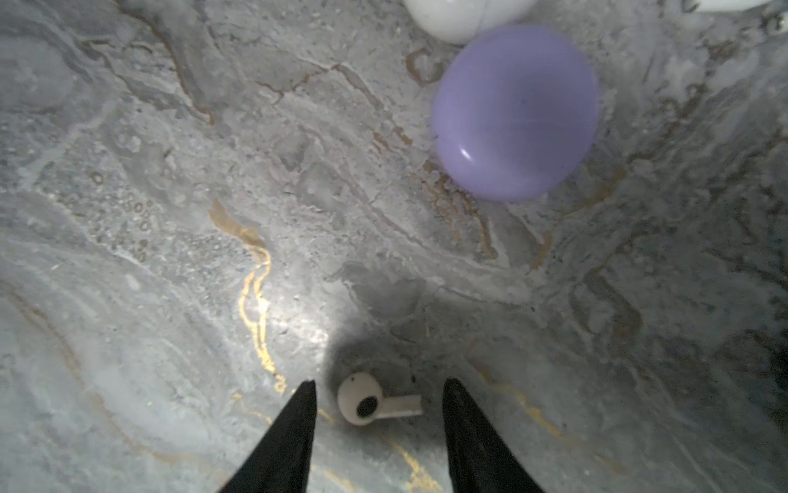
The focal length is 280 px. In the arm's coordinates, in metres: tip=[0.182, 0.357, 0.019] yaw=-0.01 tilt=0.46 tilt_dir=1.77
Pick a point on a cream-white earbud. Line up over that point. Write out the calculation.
Cream-white earbud: pixel (366, 403)
Going straight down, the gripper lands at: (378, 387)
Offset right in the picture ≈ -0.004 m
Offset up in the picture ≈ -0.005 m
Picture right, in the arm's axes = (cos(yaw), sin(yaw)) = (cos(-0.01), sin(-0.01)) = (1.000, -0.010)
Picture up, in the arm's axes = (-sin(yaw), cos(yaw)) = (0.010, 1.000)
Move = offset right * picture right + offset up * picture up = -0.004 * (1.000, -0.010) + (-0.005) * (0.010, 1.000) = (-0.004, -0.005) m
Goal = tip + move = (0.182, 0.357) + (-0.004, -0.005) = (0.178, 0.352) m
Length of the move = sqrt((-0.004)^2 + (-0.005)^2) = 0.006 m
Lined up to begin with (within 0.02 m)? 0.006 < 0.02, so yes
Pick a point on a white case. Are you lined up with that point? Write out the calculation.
White case: pixel (461, 17)
Going straight down, the gripper lands at: (378, 387)
Offset right in the picture ≈ 0.027 m
Offset up in the picture ≈ 0.112 m
Picture right, in the arm's axes = (cos(yaw), sin(yaw)) = (cos(-0.01), sin(-0.01)) = (1.000, -0.010)
Picture up, in the arm's axes = (-sin(yaw), cos(yaw)) = (0.010, 1.000)
Move = offset right * picture right + offset up * picture up = 0.027 * (1.000, -0.010) + 0.112 * (0.010, 1.000) = (0.028, 0.112) m
Goal = tip + move = (0.182, 0.357) + (0.028, 0.112) = (0.210, 0.469) m
Length of the move = sqrt(0.028^2 + 0.112^2) = 0.115 m
Lined up (within 0.02 m)? 0.115 >= 0.02, so no
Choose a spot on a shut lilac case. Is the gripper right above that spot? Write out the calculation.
Shut lilac case: pixel (516, 115)
Going straight down, the gripper lands at: (378, 387)
Offset right in the picture ≈ 0.041 m
Offset up in the picture ≈ 0.083 m
Picture right, in the arm's axes = (cos(yaw), sin(yaw)) = (cos(-0.01), sin(-0.01)) = (1.000, -0.010)
Picture up, in the arm's axes = (-sin(yaw), cos(yaw)) = (0.010, 1.000)
Move = offset right * picture right + offset up * picture up = 0.041 * (1.000, -0.010) + 0.083 * (0.010, 1.000) = (0.042, 0.083) m
Goal = tip + move = (0.182, 0.357) + (0.042, 0.083) = (0.224, 0.440) m
Length of the move = sqrt(0.042^2 + 0.083^2) = 0.093 m
Lined up (within 0.02 m)? 0.093 >= 0.02, so no
